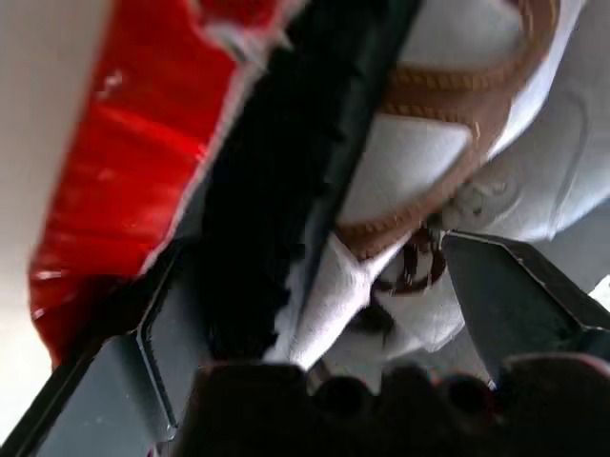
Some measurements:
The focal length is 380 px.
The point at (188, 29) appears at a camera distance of 7.0 cm.
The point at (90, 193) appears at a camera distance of 6.6 cm.
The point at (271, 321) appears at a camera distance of 7.9 cm.
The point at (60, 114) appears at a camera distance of 7.4 cm.
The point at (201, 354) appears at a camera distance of 8.2 cm.
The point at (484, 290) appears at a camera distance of 8.3 cm.
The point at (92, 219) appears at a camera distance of 6.6 cm.
